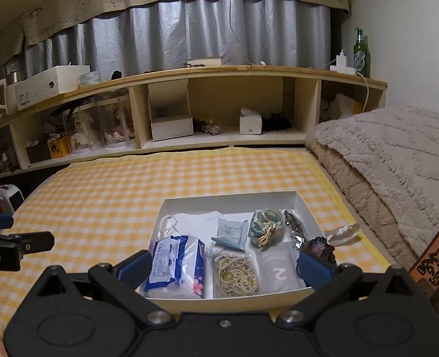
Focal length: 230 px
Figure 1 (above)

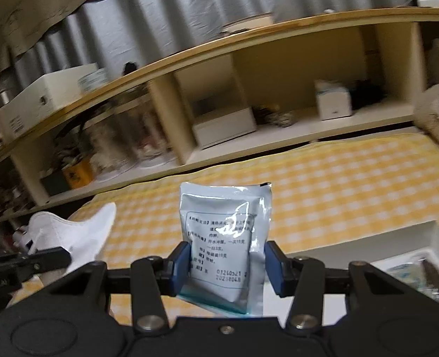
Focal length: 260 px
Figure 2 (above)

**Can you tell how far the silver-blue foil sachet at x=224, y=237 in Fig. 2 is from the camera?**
About 5.4 inches.

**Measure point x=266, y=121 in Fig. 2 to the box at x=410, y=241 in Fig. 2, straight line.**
About 22.7 inches.

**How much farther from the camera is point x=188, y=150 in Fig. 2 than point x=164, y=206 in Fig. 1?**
9.1 inches.

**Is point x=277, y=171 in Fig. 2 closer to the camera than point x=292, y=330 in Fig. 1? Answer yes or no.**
No.

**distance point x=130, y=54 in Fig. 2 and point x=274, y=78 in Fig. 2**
About 21.5 inches.

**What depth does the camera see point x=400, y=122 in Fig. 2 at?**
About 22.5 inches.

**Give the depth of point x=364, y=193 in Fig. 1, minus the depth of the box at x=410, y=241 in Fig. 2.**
8.1 inches.

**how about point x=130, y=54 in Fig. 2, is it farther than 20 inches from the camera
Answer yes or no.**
Yes.

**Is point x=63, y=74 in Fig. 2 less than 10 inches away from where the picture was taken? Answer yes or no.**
No.

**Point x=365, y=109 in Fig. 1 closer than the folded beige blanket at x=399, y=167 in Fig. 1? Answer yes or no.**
No.

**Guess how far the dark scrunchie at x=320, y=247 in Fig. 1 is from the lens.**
About 13.1 inches.

